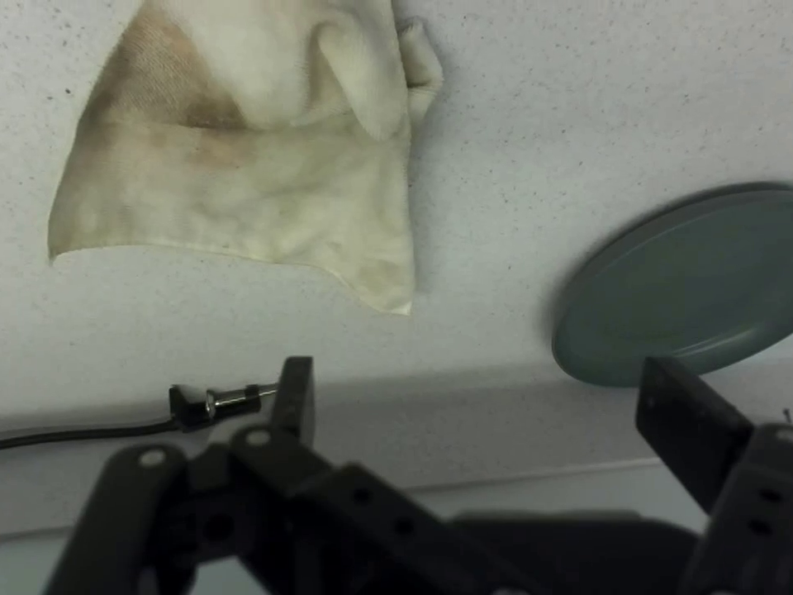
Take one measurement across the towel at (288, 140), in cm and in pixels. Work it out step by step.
Physical size ≈ 19.8 cm
Endpoints: (84, 108), (407, 159)
Size in the image = √((407 − 84)² + (159 − 108)²) = 327 px
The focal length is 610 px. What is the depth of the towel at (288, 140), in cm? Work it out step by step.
Distance from the camera = focal length × physical size / size in the image = 610 × 19.8 / 327 = 36.9 cm
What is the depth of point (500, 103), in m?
0.38
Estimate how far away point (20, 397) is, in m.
0.58
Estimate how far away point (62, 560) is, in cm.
8.6
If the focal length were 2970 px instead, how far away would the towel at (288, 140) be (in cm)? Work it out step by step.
Distance from the camera = focal length × physical size / size in the image = 2970 × 19.8 / 327 = 179.8 cm
